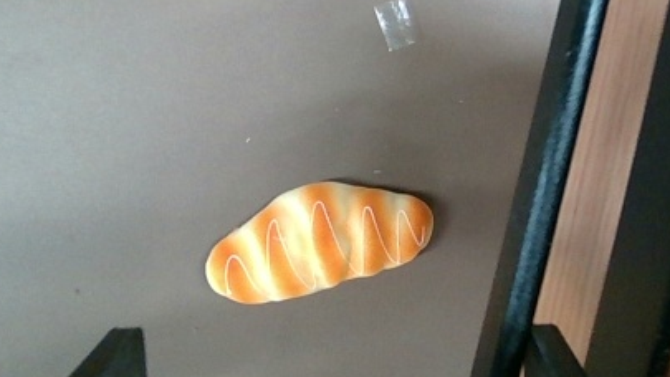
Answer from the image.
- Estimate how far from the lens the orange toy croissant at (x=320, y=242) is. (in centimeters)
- 36.0 cm
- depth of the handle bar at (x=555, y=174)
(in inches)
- 5.4 in
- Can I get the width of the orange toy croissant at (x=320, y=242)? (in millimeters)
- 60 mm
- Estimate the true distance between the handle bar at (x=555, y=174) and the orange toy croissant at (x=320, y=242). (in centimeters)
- 24.1 cm
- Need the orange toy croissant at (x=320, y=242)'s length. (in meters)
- 0.134 m
